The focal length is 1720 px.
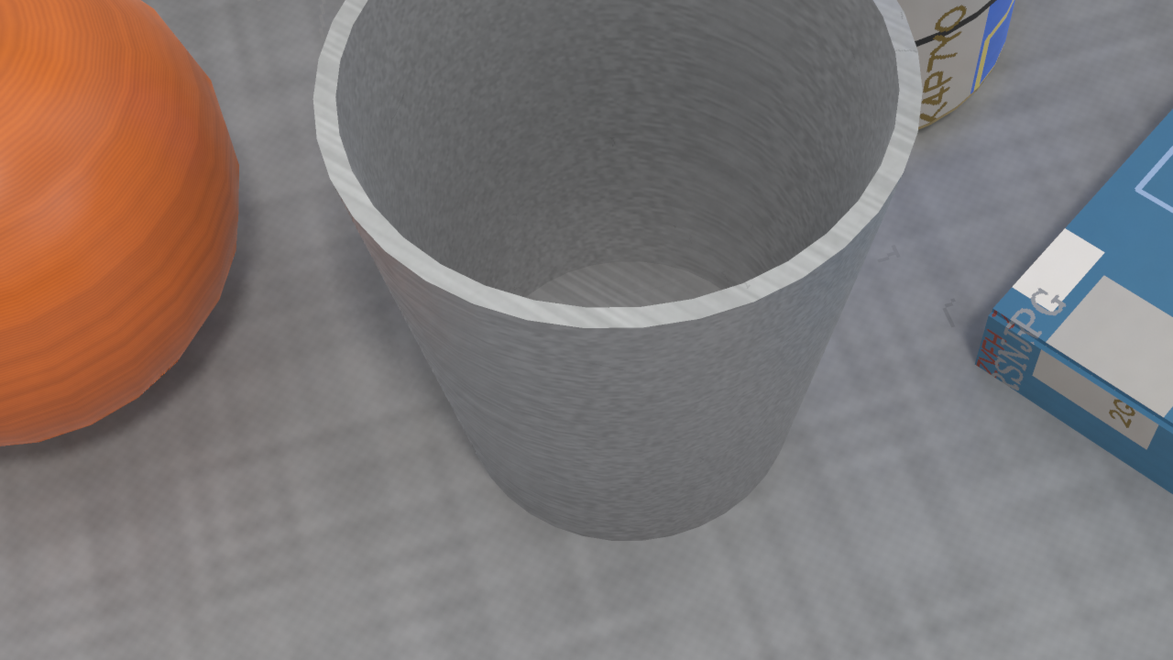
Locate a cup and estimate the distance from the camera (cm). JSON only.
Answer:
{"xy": [619, 214], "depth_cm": 29.9}

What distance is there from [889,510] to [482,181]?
86 millimetres

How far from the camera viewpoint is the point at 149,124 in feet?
0.84

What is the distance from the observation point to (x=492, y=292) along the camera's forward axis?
210 mm

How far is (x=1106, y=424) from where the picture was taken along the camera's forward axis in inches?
11.14

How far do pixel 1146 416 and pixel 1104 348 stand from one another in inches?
0.52

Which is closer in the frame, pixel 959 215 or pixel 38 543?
pixel 38 543

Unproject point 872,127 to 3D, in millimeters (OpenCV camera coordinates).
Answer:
(40, -28, 238)

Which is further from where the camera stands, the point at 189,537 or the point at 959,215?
the point at 959,215

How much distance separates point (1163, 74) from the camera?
1.090ft

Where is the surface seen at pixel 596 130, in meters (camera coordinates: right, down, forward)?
(0.002, -0.033, 0.285)

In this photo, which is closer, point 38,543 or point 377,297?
point 38,543

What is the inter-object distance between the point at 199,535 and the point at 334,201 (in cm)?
7.1

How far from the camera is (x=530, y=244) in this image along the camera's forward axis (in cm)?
29.7

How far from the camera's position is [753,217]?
0.939ft

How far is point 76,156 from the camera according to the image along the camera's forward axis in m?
0.25

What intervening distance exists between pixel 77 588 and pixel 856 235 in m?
0.15

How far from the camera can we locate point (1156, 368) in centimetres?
27.7
